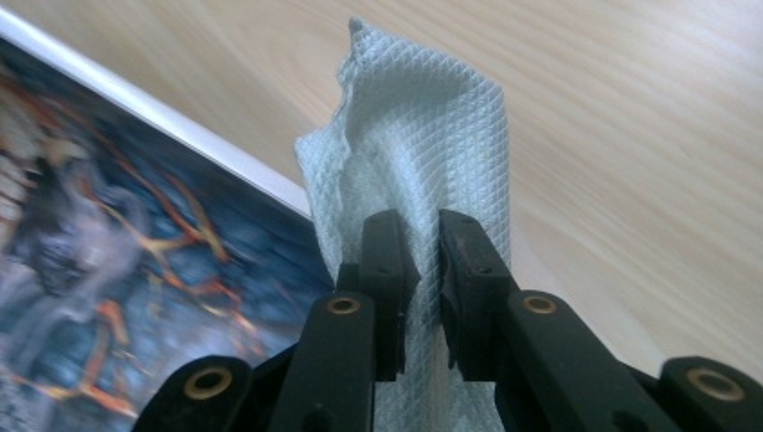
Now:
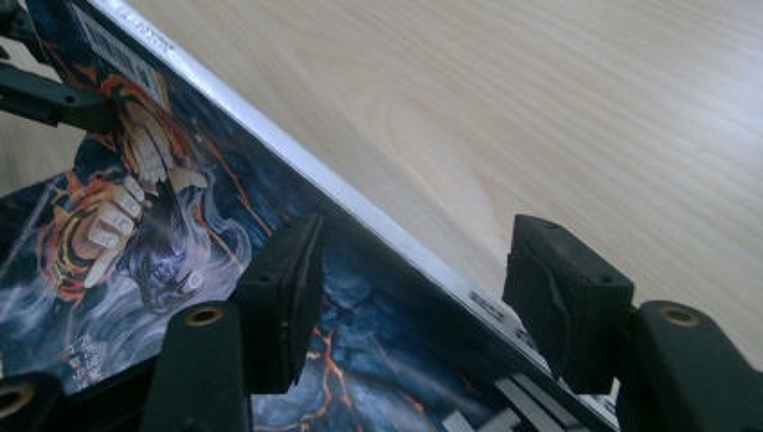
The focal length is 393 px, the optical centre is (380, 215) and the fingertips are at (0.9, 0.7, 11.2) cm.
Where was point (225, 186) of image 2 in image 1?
[102, 152]
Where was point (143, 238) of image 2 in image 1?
[30, 221]
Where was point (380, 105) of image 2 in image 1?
[284, 35]
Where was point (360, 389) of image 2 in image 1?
[272, 339]
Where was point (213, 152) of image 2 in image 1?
[74, 117]
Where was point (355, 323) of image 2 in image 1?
[258, 273]
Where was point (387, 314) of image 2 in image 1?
[289, 260]
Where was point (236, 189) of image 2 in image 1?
[111, 154]
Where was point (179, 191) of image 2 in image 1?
[59, 165]
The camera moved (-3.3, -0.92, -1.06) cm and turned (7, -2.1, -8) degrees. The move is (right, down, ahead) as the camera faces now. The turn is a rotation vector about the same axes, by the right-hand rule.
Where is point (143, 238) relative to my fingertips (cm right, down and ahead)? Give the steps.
Same point in image 1: (30, 221)
Lens distortion: small
With the camera's turn undone = (30, 221) rotated by (-7, 2.1, 8) degrees = (54, 222)
Parallax in x = 54 − 143 = -89 px
Pixels from centre = 54 − 380 = -326 px
Depth = (focal length × move right − pixels from centre × move ahead) ÷ parallax = (393 × (-3.3) − (-326) × (-1.06)) ÷ (-89) = (-1296.9 − 345.56) ÷ (-89) = -1642.46 ÷ (-89) = 18.5 cm
Right of the camera = (x − centre x) × depth ÷ focal length = (143 − 380) × 18.5 ÷ 393 = -11.2 cm
Down from the camera = (y − centre y) × depth ÷ focal length = (238 − 215) × 18.5 ÷ 393 = 1.1 cm
Offset = (right, down, depth) − fingertips = (-11.2, 1.1, 18.5) − (0.9, 0.7, 11.2) = (-12.1, 0.4, 7.3) cm
Between the fingers? no
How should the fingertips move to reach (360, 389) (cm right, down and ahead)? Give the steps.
Same point in image 1: (272, 339)
Lens distortion: small
With the camera's turn undone = (272, 339) rotated by (-7, 2.1, 8) degrees = (263, 376)
Parallax in x = 263 − 360 = -97 px
Pixels from centre = 263 − 380 = -117 px
Depth = (focal length × move right − pixels from centre × move ahead) ÷ parallax = (393 × (-3.3) − (-117) × (-1.06)) ÷ (-97) = (-1296.9 − 124.02) ÷ (-97) = -1420.92 ÷ (-97) = 14.6 cm
Right of the camera = (x − centre x) × depth ÷ focal length = (360 − 380) × 14.6 ÷ 393 = -0.7 cm
Down from the camera = (y − centre y) × depth ÷ focal length = (389 − 215) × 14.6 ÷ 393 = 6.5 cm
Offset = (right, down, depth) − fingertips = (-0.7, 6.5, 14.6) − (0.9, 0.7, 11.2) = (-1.6, 5.8, 3.4) cm
Between the fingers? no
